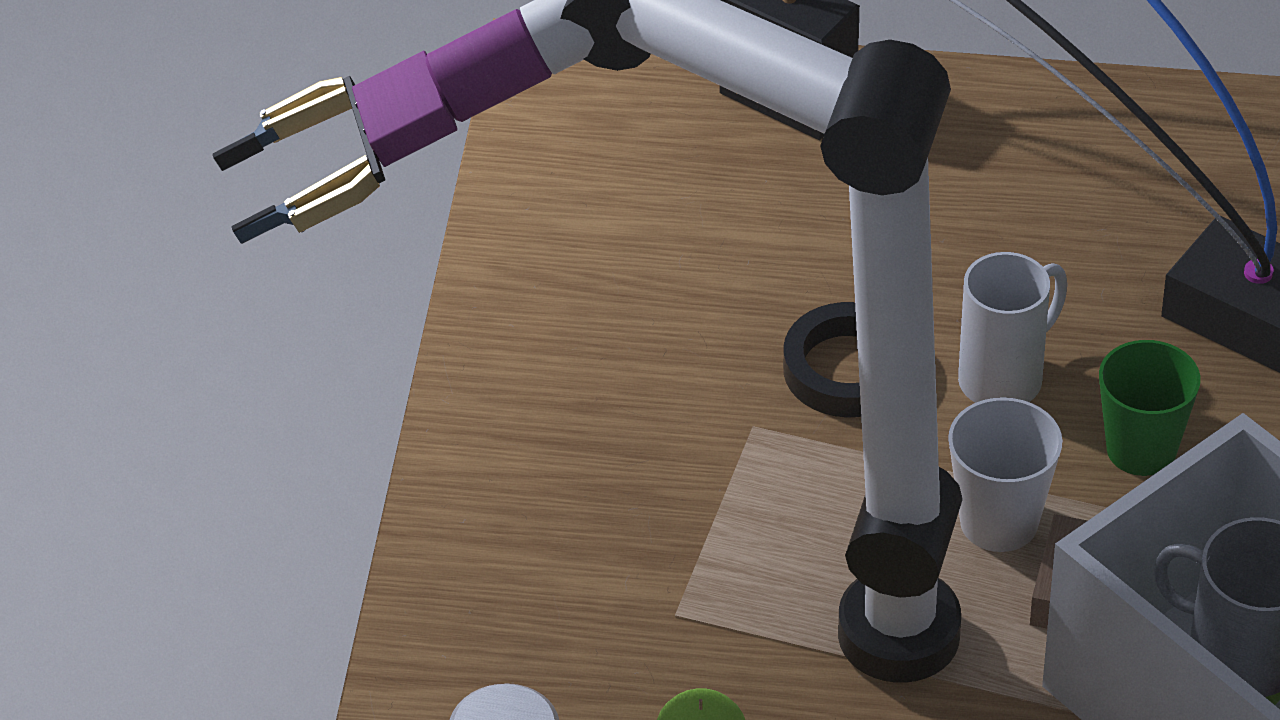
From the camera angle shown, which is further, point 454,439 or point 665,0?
point 454,439

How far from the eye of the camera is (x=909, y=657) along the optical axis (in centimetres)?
312.2

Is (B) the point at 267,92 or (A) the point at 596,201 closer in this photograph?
(A) the point at 596,201

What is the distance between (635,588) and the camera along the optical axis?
321.9 centimetres

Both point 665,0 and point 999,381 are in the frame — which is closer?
point 665,0

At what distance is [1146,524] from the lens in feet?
10.087

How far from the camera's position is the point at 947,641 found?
10.279ft

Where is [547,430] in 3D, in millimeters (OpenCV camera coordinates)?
(-76, 58, 3335)

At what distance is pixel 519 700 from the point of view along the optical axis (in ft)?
10.167

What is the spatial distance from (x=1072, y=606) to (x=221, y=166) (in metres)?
0.721

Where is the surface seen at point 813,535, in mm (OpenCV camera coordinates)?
(139, 140, 3251)

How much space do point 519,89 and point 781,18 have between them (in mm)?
548

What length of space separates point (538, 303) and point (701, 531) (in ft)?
0.949

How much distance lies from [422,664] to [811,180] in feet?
2.041

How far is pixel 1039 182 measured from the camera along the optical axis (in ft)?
11.562

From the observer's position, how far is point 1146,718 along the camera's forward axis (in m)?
3.040

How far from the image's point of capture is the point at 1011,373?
130.38 inches
